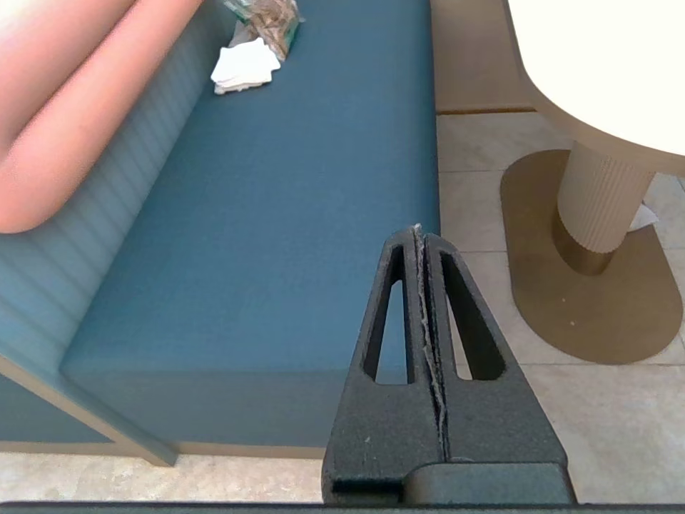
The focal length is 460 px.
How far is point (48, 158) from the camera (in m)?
0.531
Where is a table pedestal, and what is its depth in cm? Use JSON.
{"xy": [596, 293], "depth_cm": 106.3}
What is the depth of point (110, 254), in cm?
68.9
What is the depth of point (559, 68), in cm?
37.3
